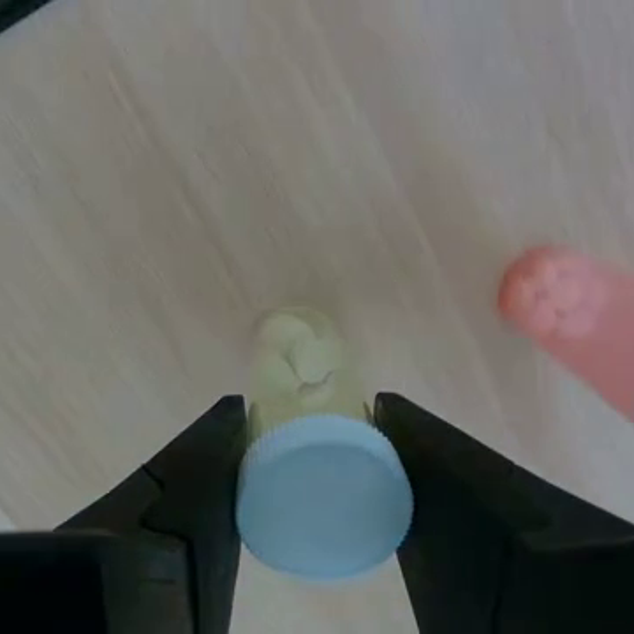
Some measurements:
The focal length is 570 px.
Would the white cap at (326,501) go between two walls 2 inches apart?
yes
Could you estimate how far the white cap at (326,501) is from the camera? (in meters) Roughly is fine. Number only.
0.08
